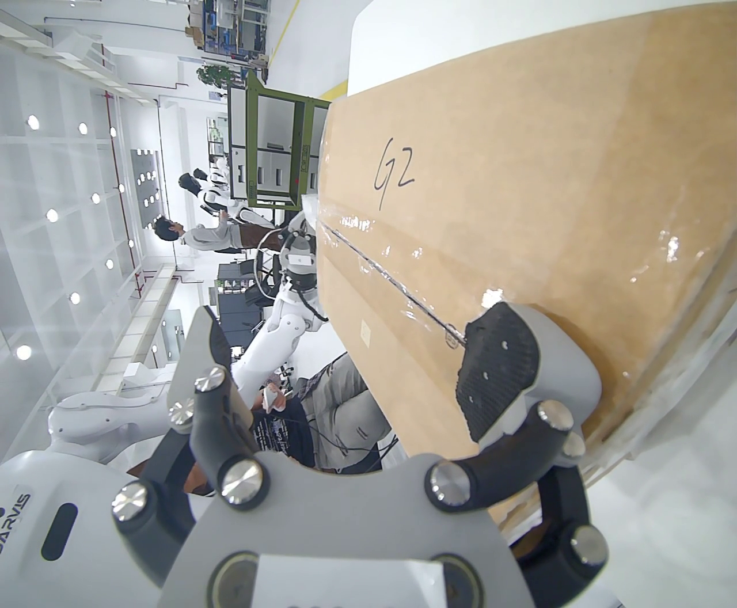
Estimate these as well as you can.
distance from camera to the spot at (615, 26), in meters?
0.059 metres
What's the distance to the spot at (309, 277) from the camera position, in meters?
0.485 metres
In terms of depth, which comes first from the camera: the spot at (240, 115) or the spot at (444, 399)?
The spot at (444, 399)
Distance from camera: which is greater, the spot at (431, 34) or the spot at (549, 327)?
The spot at (431, 34)
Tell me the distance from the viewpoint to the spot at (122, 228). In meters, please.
5.413 metres
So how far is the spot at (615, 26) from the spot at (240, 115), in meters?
2.110 metres
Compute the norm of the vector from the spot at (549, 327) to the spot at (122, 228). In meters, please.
7.376 metres
